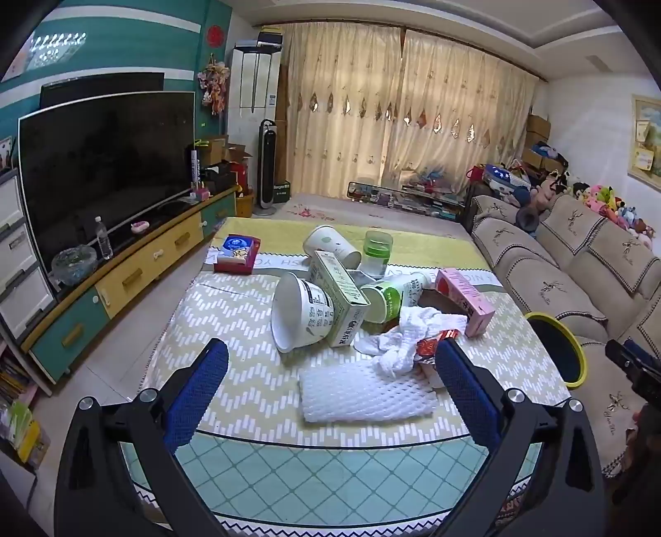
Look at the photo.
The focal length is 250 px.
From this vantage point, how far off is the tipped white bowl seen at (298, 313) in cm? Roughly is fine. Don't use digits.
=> twenty-seven centimetres
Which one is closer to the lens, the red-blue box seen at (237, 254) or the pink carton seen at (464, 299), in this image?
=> the pink carton
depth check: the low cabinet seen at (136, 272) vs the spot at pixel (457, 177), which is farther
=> the spot at pixel (457, 177)
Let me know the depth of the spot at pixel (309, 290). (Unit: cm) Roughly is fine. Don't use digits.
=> twenty-nine centimetres
